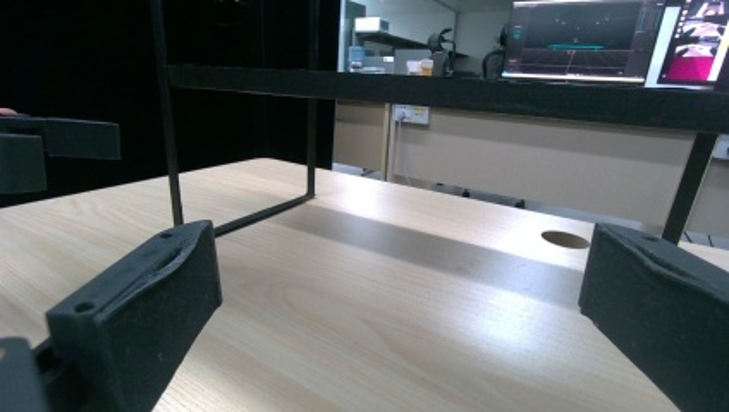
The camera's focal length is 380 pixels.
**The point at [564, 38] — depth?**
Around 1.7 m

**Which has the larger distance to the camera, the point at [511, 186] or the point at [635, 302]?**
The point at [511, 186]

**Looking at this photo, what's the depth of the point at [597, 210]?**
Around 1.5 m

**What's the range from the camera to the point at [530, 160]?**
Around 1.6 m

**Tell me the distance from the camera to the point at [23, 91].**
Around 1.0 m

